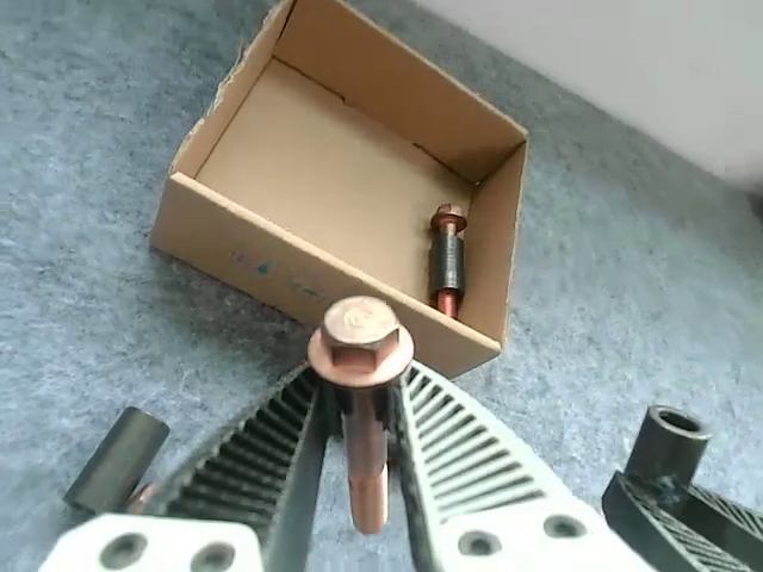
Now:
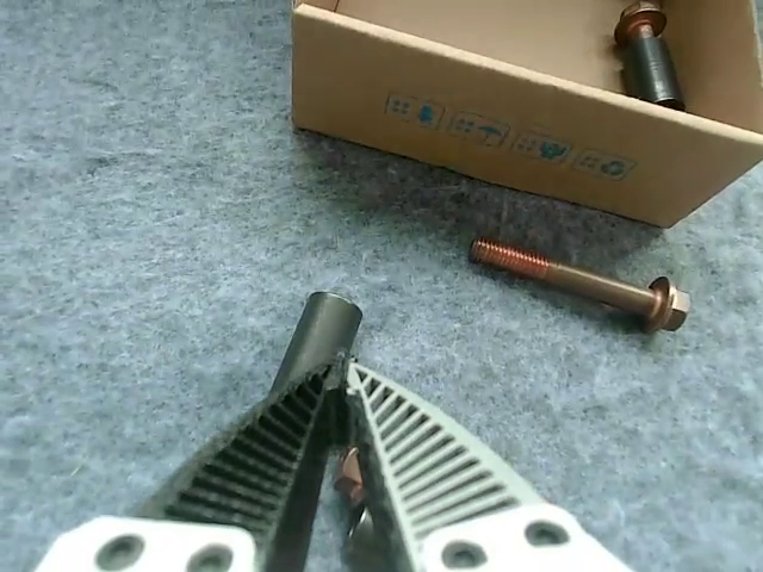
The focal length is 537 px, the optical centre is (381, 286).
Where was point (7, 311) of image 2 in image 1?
out of view
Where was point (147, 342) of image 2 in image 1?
out of view
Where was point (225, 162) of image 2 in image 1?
[77, 266]
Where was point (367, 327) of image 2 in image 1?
[173, 439]
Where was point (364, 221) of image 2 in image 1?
[193, 342]
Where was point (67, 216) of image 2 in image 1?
out of view
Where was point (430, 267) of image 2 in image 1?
[242, 392]
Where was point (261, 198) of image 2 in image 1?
[103, 306]
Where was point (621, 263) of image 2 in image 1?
hidden
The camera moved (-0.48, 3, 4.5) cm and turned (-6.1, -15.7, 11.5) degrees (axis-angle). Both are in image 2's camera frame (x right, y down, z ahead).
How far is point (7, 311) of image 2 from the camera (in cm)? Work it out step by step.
In image 1: out of view, so can't triangulate
Depth by eye ≈ 16.2 cm
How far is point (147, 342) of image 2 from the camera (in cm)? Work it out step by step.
In image 1: out of view, so can't triangulate
Depth by eye ≈ 16.4 cm
